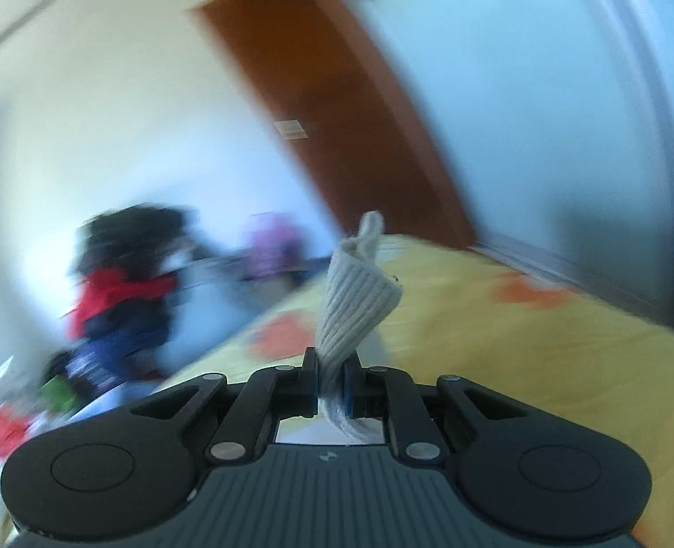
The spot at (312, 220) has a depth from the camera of two hundred seven centimetres.
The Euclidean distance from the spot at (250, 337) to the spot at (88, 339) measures one hundred thirty-nine centimetres.
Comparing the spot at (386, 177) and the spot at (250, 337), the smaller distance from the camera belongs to the spot at (250, 337).
